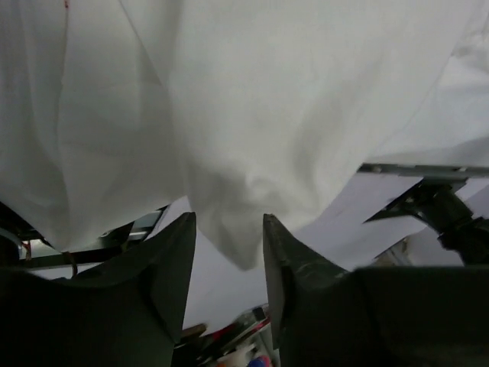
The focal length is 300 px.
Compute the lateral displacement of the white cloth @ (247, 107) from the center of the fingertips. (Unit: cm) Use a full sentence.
The side-to-side move that centers the gripper on the white cloth @ (247, 107) is 0.9 cm right.

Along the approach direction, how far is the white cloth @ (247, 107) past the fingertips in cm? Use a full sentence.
In the gripper's forward direction, the gap from the tips to the white cloth @ (247, 107) measures 4.7 cm.

